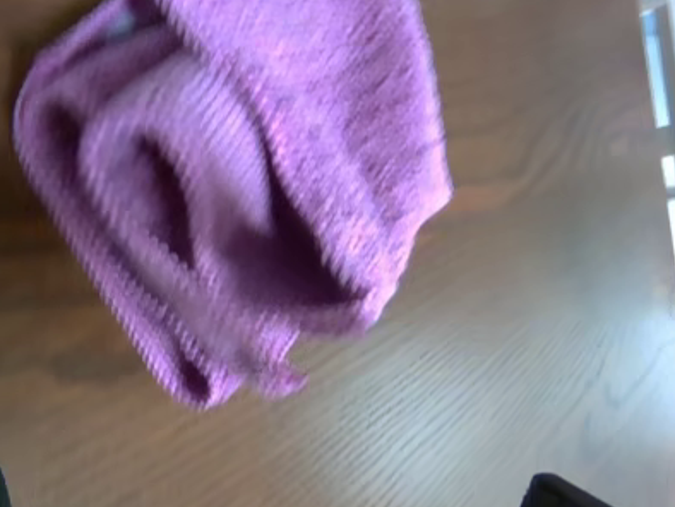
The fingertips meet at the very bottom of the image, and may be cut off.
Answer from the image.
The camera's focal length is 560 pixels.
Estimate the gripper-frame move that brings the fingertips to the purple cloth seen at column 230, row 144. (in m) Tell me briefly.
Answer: Should be 0.005 m left, 0.051 m up and 0.045 m forward.
